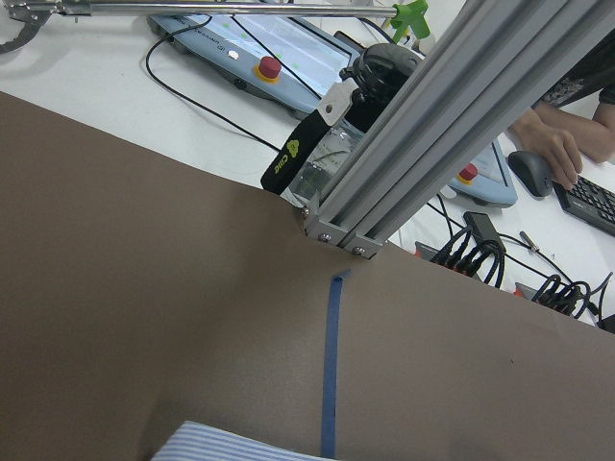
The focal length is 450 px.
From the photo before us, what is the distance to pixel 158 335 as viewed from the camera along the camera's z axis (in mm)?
266

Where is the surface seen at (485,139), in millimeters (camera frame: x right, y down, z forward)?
(111, -58, 279)

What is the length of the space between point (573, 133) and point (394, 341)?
1.016m

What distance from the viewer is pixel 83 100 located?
1.562 feet

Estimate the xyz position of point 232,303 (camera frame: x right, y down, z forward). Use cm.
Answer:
(-5.1, 4.7, 30.1)

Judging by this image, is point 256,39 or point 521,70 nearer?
point 521,70

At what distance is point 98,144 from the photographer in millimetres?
323

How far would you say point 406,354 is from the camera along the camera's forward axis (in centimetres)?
34.5

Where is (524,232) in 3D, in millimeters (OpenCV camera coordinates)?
(359, 0, 743)

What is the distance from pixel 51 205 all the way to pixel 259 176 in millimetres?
281

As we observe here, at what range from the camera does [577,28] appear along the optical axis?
23.3cm

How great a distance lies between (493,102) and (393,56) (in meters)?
0.100

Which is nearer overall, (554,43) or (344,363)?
(554,43)

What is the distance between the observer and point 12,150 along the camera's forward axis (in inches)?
11.40

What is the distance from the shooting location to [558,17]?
0.227 m

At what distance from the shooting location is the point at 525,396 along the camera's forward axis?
38.0 centimetres

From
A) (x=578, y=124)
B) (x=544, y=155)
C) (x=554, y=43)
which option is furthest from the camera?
(x=578, y=124)

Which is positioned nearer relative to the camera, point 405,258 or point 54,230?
point 54,230

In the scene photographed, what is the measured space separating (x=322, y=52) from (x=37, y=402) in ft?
2.088

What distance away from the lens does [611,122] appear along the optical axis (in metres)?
1.111

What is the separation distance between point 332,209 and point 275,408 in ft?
0.481

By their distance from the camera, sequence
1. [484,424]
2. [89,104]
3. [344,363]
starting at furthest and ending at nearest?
1. [89,104]
2. [484,424]
3. [344,363]

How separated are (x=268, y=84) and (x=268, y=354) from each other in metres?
0.410
